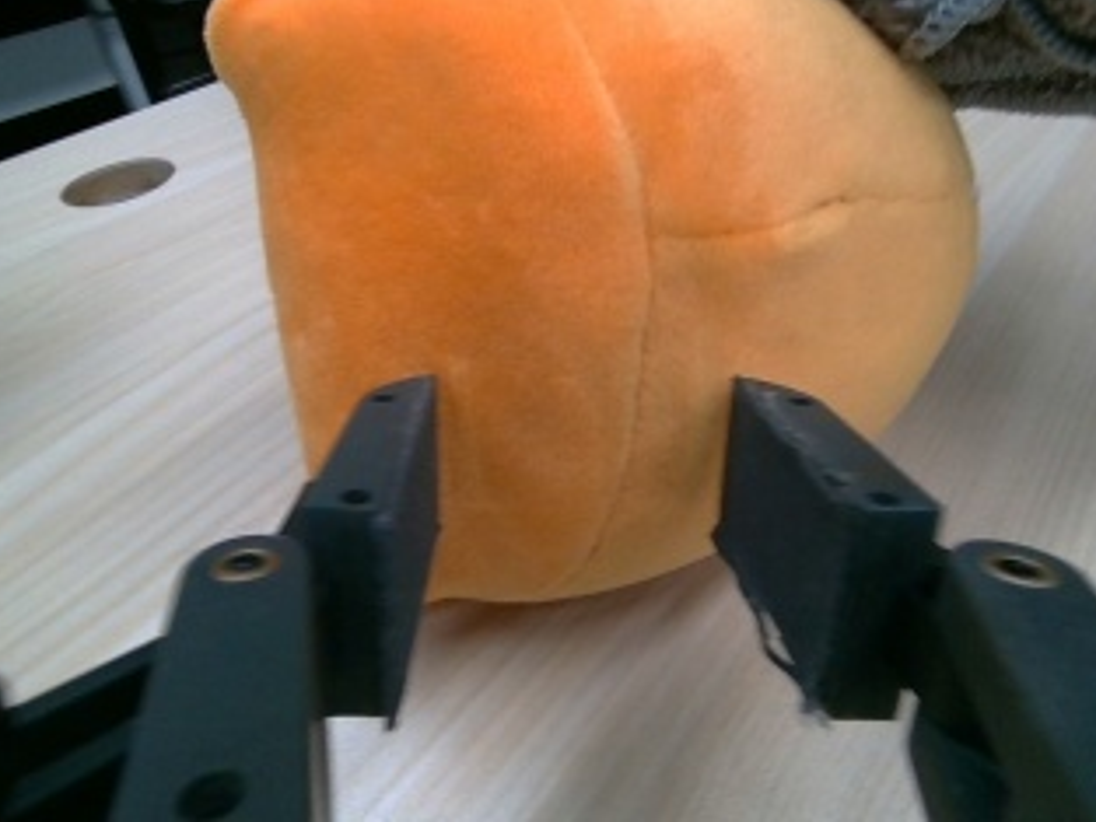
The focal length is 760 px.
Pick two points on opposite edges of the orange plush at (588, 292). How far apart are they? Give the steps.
Physical size ~ 12.3 cm
Opposite edges: (274, 292), (964, 292)
Size in pixels = 964 - 274 = 690 px
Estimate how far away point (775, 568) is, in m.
0.087
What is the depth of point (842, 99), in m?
0.123
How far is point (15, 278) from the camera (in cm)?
27.9
